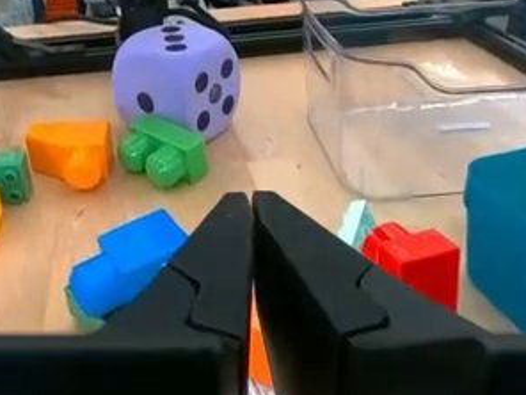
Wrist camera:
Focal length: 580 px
Q1. If pixels are streamed from the bottom row upward, does the green brick at <0, 166> arrive before the purple die at <175, 61>?
A1. yes

Q2. Which way would a fan aimed from the purple die at <175, 61> at the green brick at <0, 166> push the air, right or left as seen by the camera?
A2. left

Q3. Suppose the camera were aimed squarely at the purple die at <175, 61>. Which way, left or right, should it pan to center the green brick at <0, 166>?
A3. left

